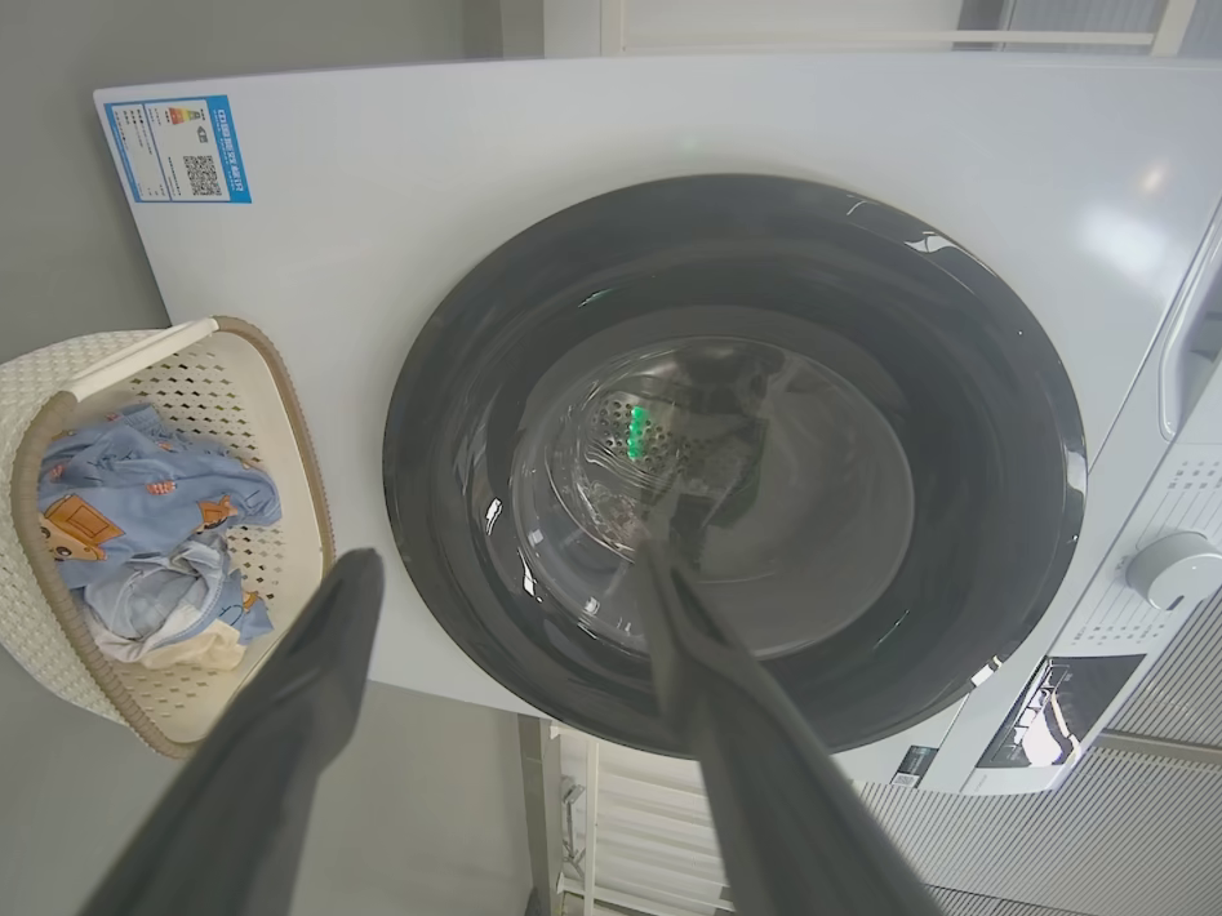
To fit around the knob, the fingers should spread 5.3 cm.
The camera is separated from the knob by 38.3 cm.
